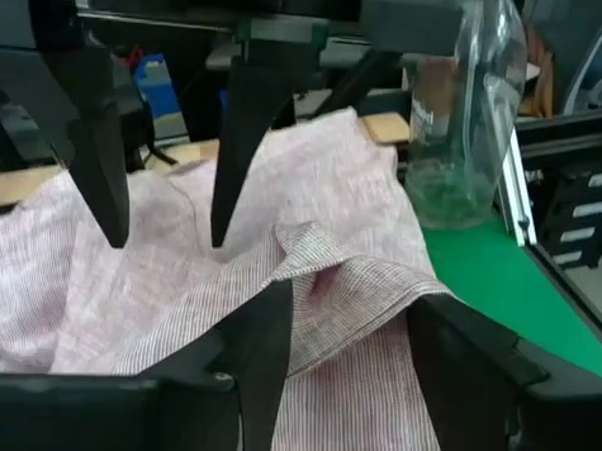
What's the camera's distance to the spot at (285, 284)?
Depth: 10.3 centimetres.
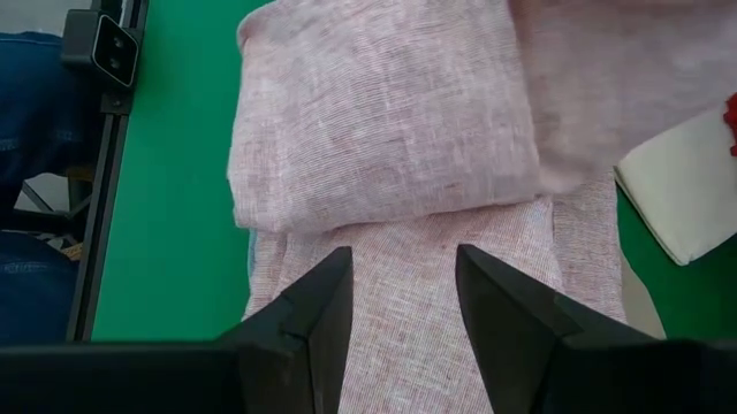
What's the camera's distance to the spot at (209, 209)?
Depth: 31.5 centimetres.
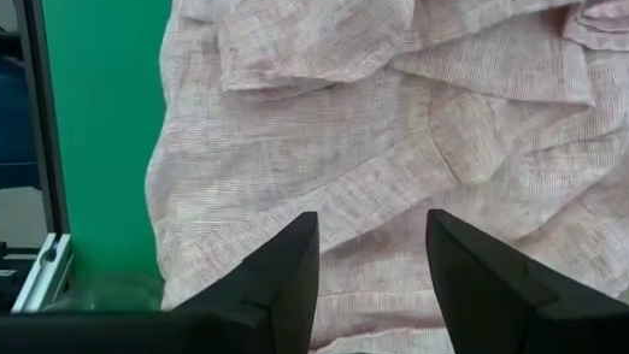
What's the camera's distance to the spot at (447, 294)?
Depth: 9.3 centimetres.
